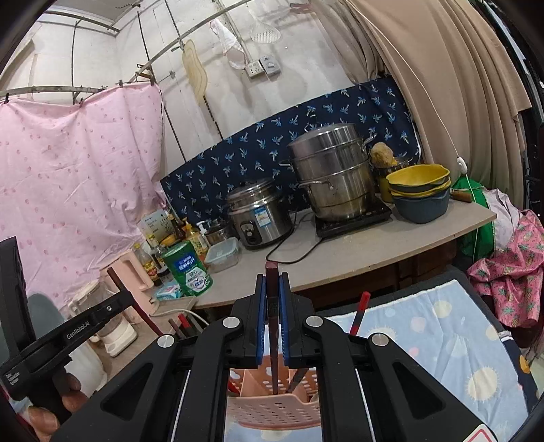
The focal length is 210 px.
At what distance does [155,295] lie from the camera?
74.2cm

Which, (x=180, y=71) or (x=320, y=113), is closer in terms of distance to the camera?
(x=320, y=113)

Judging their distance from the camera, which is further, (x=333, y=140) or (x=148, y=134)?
(x=148, y=134)

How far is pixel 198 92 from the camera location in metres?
0.867

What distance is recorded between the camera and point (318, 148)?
0.647m

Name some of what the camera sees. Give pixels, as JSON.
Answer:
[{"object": "blue patterned cloth", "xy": [442, 336]}]

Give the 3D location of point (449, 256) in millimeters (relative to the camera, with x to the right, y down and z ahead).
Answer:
(652, 123, 566)

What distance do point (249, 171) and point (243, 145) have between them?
136 millimetres

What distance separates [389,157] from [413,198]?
26.9 centimetres

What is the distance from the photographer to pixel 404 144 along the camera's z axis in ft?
2.589

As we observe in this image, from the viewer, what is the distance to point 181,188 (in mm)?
1187

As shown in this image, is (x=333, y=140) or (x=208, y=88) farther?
(x=208, y=88)

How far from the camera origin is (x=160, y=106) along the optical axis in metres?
1.091

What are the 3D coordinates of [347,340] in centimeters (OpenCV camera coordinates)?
(2.6, 4.2, 6.2)

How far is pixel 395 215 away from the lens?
2.257ft

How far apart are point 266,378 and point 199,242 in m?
0.889

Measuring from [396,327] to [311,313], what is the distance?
14.40 inches

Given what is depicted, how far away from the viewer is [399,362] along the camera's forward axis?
0.156 ft
